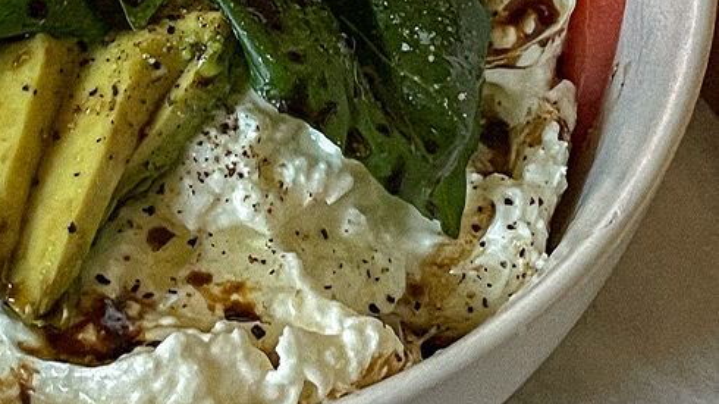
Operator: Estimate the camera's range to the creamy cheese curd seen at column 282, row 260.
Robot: 11.6 inches
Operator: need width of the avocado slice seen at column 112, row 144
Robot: 0.6 inches
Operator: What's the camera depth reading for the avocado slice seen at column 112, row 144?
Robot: 11.1 inches
